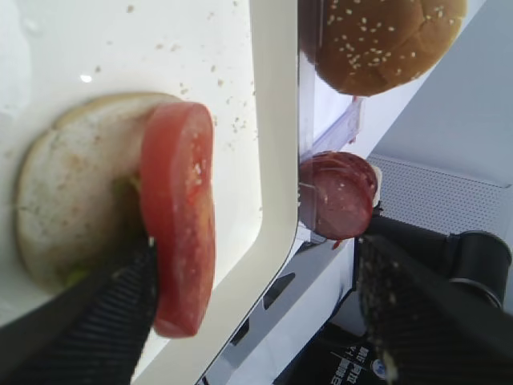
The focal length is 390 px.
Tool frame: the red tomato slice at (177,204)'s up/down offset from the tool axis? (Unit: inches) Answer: Looks like 0.6 inches up.
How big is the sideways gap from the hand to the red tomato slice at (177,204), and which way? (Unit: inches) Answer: Approximately 1.0 inches left.
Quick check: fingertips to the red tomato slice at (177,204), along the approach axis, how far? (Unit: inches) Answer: Something like 0.5 inches.
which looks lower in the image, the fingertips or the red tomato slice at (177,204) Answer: In the image, the fingertips appear lower than the red tomato slice at (177,204).
